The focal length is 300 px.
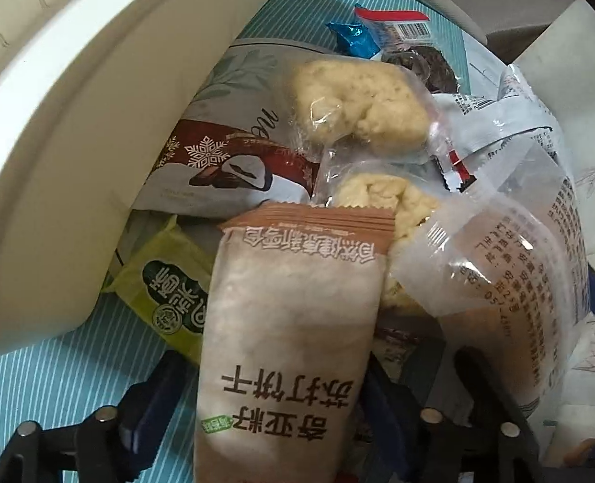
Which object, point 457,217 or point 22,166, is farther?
point 457,217

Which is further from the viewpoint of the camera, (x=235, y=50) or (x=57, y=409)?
(x=235, y=50)

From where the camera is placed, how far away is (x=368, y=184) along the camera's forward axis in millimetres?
119

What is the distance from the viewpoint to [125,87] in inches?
3.01

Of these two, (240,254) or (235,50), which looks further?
(235,50)

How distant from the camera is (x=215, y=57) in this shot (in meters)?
0.144

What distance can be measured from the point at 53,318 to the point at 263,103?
0.471ft

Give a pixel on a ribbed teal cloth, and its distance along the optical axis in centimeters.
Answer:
(75, 387), 9.6 centimeters

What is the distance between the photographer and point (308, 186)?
13.9cm

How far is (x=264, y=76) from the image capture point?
0.510 feet

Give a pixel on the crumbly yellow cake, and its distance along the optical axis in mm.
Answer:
(358, 105), 131 mm

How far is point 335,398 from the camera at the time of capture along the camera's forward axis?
0.086 metres

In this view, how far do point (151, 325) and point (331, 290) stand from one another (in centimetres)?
7.2

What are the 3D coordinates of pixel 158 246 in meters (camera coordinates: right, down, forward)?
(-0.055, 0.001, 0.108)

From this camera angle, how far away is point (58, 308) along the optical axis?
0.255 ft

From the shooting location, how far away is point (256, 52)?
159mm

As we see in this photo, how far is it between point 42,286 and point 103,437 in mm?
50

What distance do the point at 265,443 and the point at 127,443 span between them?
1.83 inches

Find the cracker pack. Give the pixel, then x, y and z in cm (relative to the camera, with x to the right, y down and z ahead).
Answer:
(291, 353), at (-0.1, 3.5, 8.7)

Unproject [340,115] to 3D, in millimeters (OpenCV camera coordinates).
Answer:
(21, -60, 130)

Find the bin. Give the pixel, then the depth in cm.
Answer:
(42,157), 5.0 cm
